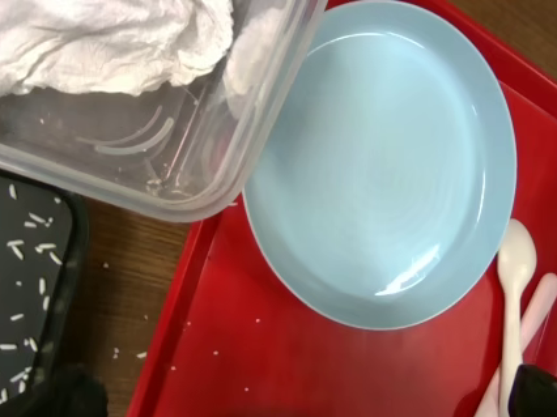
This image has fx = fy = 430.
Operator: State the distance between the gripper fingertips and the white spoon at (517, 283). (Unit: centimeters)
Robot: 25.6 centimetres
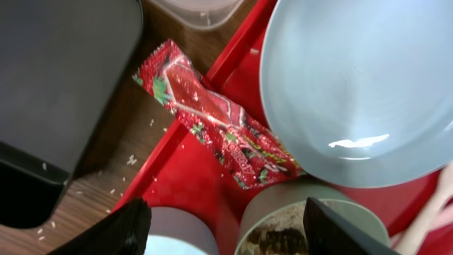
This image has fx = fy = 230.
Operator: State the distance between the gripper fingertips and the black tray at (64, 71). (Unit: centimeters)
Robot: 15.3 centimetres
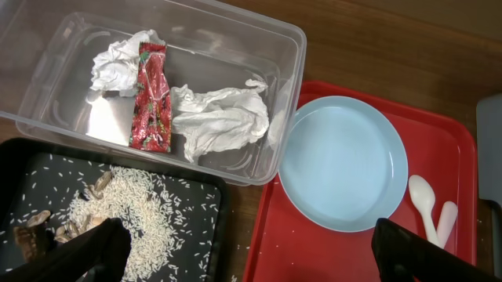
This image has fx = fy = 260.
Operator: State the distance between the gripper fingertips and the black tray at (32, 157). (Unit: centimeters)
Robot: 35.8 centimetres
